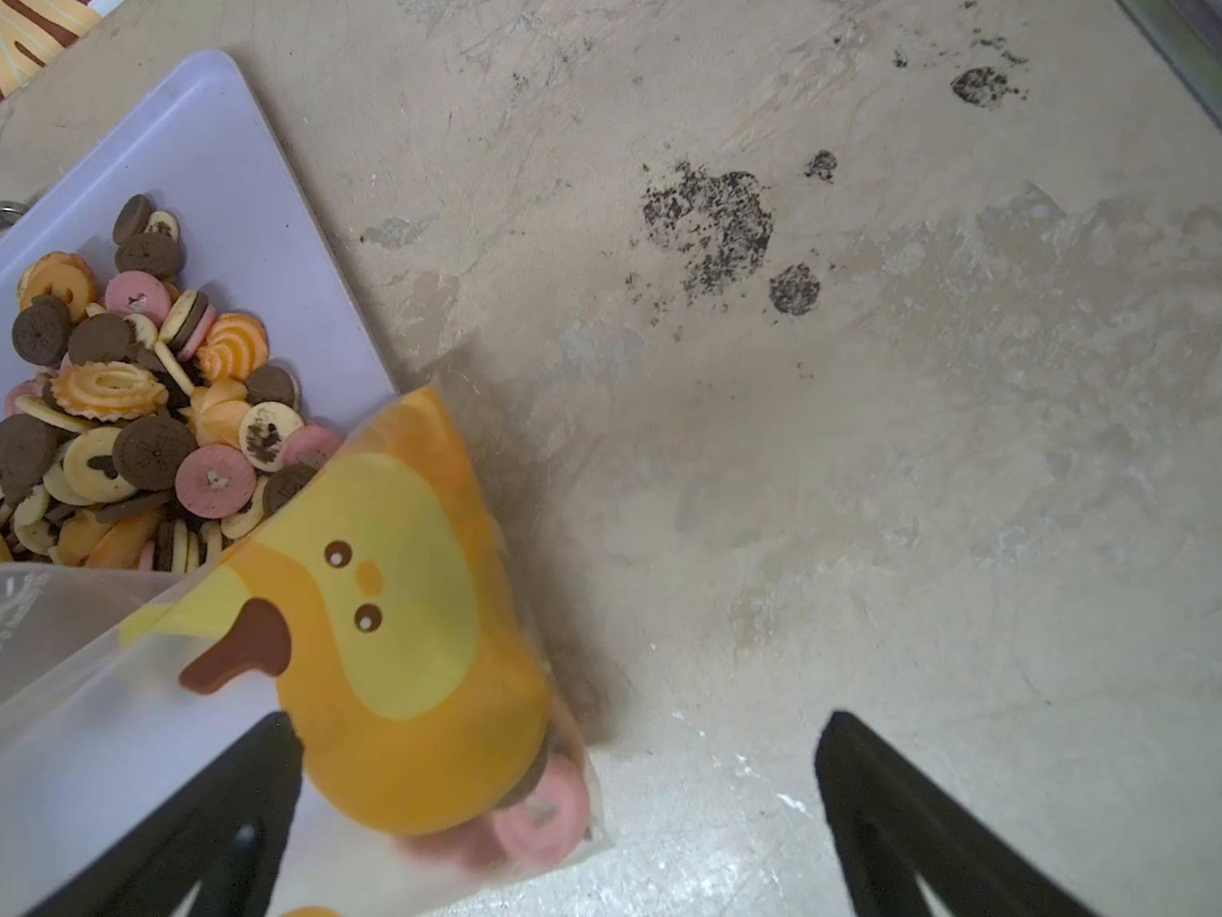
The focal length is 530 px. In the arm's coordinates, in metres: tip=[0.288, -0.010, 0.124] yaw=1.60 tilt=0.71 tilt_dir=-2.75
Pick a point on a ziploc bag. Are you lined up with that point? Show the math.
Ziploc bag: at (346, 632)
Spot straight below the gripper: (646, 645)
Gap right in the image ≈ -0.081 m
Gap up in the image ≈ 0.009 m
Image right, in the arm's axes = (cos(yaw), sin(yaw)) = (cos(1.60), sin(1.60)) = (-0.029, 1.000)
Image up, in the arm's axes = (-sin(yaw), cos(yaw)) = (-1.000, -0.029)
Move = gap right × image right + gap up × image up = -0.081 × (-0.029, 1.000) + 0.009 × (-1.000, -0.029) = (-0.007, -0.081) m
New position = tip + move = (0.288, -0.010) + (-0.007, -0.081) = (0.281, -0.091) m
Distance to move = √((-0.007)² + (-0.081)²) = 0.081 m
Lined up (within 0.02 m)? 0.081 ≥ 0.02, so no
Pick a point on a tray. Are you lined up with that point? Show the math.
Tray: at (193, 152)
Spot straight below the gripper: (646, 645)
Gap right in the image ≈ -0.254 m
Gap up in the image ≈ 0.245 m
Image right, in the arm's axes = (cos(yaw), sin(yaw)) = (cos(1.60), sin(1.60)) = (-0.029, 1.000)
Image up, in the arm's axes = (-sin(yaw), cos(yaw)) = (-1.000, -0.029)
Move = gap right × image right + gap up × image up = -0.254 × (-0.029, 1.000) + 0.245 × (-1.000, -0.029) = (-0.238, -0.261) m
New position = tip + move = (0.288, -0.010) + (-0.238, -0.261) = (0.050, -0.271) m
Distance to move = √((-0.238)² + (-0.261)²) = 0.353 m
Lined up (within 0.02 m)? 0.353 ≥ 0.02, so no
